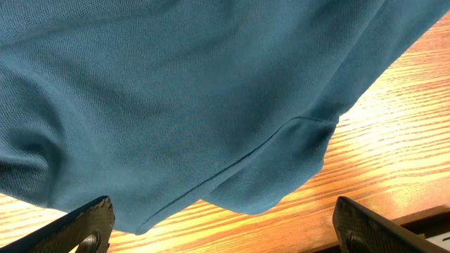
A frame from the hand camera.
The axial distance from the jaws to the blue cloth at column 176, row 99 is 4.0 in.
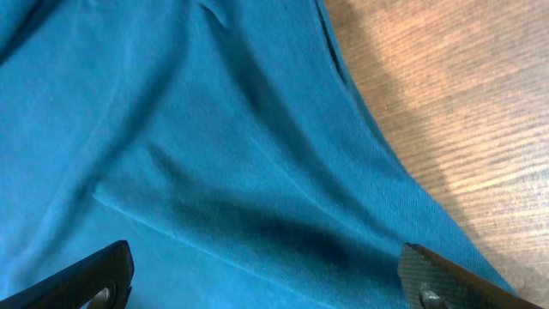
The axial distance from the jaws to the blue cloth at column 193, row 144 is 4.2 in.
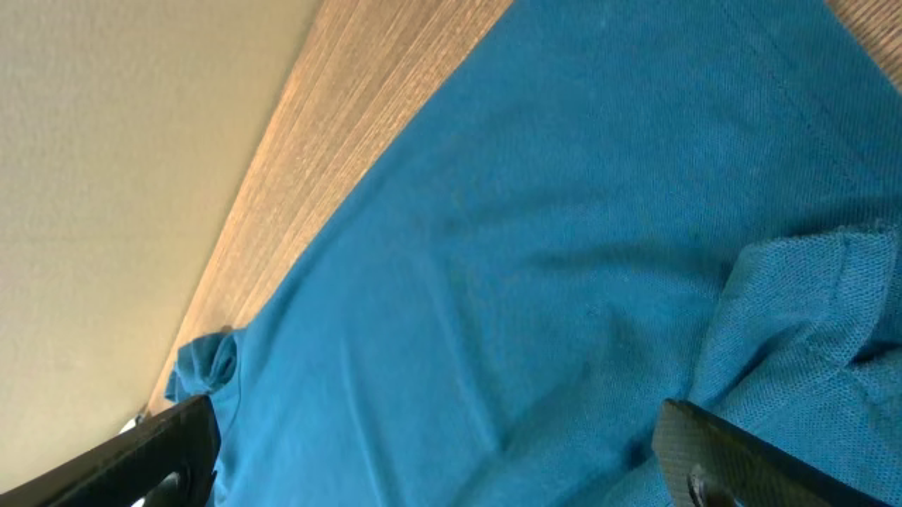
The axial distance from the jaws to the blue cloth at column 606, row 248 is 4.6 in.
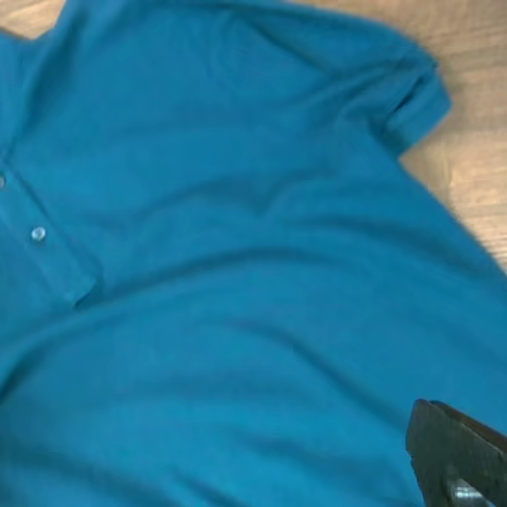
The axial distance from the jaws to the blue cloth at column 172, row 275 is 9.8 in.
